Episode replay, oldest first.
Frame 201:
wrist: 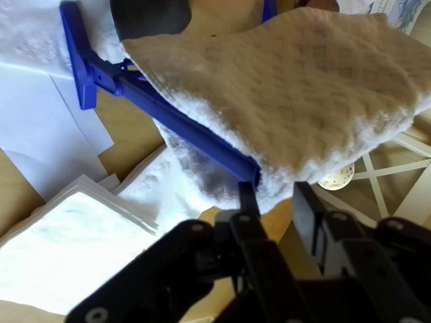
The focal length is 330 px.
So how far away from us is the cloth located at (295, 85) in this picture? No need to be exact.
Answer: 226 millimetres.
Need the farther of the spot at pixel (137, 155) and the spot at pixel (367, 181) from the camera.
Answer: The spot at pixel (367, 181).
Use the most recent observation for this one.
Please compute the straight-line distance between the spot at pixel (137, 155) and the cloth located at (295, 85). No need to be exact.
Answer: 255 millimetres.
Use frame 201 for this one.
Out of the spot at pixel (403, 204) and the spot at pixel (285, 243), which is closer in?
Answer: The spot at pixel (403, 204).
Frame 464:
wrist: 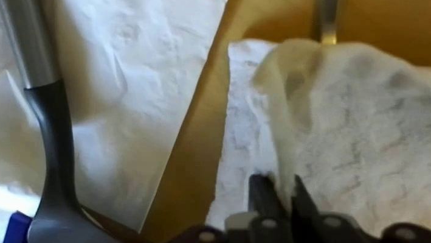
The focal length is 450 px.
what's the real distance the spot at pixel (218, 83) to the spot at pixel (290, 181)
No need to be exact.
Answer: 93 millimetres.
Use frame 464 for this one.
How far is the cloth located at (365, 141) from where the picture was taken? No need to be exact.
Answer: 202 millimetres.
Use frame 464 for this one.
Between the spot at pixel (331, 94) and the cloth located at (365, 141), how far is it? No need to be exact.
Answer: 29 millimetres.
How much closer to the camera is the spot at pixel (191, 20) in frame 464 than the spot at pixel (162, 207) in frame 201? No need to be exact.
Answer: 264 millimetres.
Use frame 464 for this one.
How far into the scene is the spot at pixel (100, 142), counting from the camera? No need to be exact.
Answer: 268 millimetres.
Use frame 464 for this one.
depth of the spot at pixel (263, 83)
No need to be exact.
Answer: 174 millimetres.
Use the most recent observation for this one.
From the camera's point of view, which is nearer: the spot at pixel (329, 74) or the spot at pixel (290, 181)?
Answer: The spot at pixel (290, 181).
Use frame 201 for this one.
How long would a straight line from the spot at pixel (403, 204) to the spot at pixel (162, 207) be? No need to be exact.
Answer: 1035 millimetres.
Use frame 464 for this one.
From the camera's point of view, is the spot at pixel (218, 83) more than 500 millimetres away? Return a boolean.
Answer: False
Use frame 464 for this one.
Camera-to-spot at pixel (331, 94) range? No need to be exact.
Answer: 192 millimetres.
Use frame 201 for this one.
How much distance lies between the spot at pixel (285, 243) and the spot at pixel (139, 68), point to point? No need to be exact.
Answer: 1342 millimetres.
